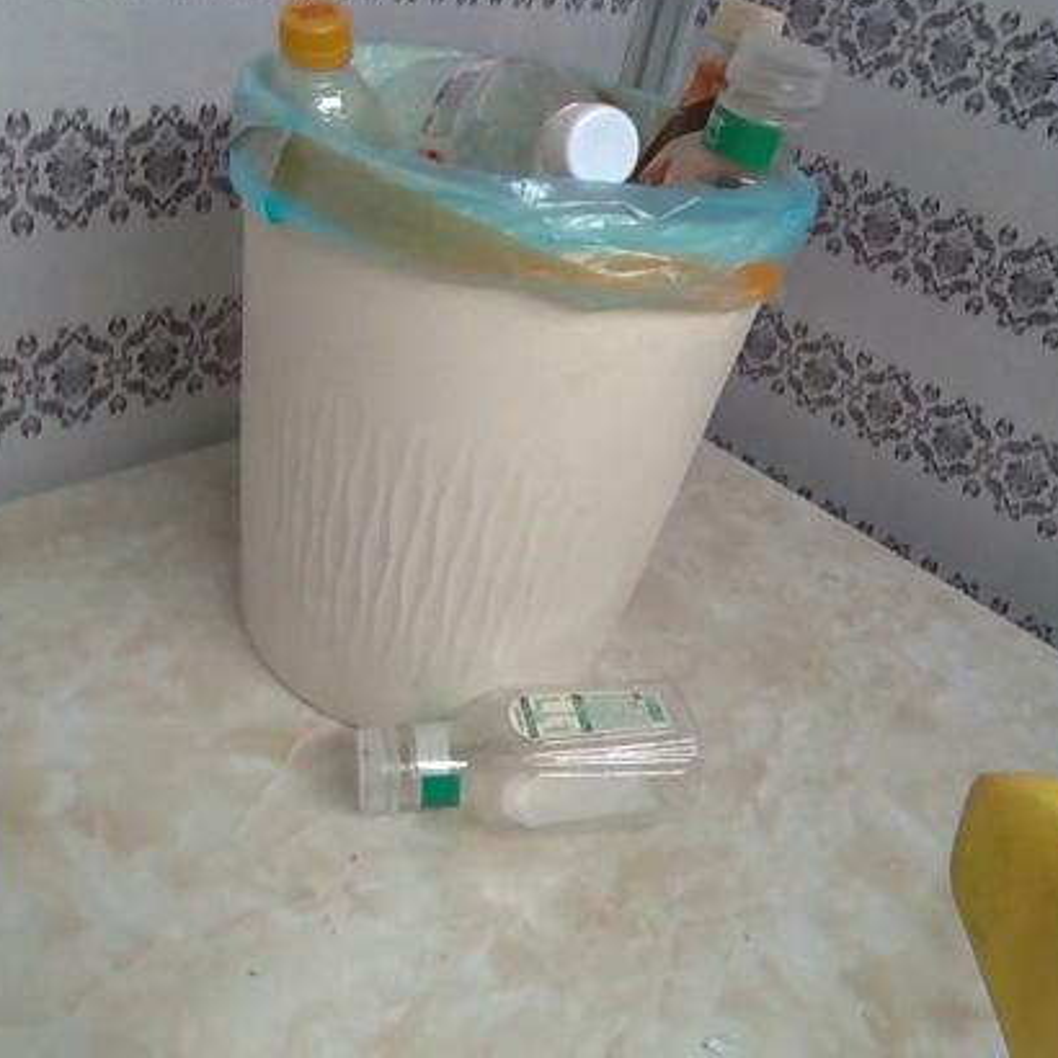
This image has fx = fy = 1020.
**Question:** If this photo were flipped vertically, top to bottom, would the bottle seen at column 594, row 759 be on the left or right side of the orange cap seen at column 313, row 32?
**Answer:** right

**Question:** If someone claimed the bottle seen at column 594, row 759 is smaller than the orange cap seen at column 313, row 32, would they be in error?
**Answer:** yes

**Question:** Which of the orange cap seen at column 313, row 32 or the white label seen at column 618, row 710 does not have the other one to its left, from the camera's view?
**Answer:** the orange cap

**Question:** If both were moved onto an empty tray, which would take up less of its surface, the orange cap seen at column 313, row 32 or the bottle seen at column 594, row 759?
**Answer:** the orange cap

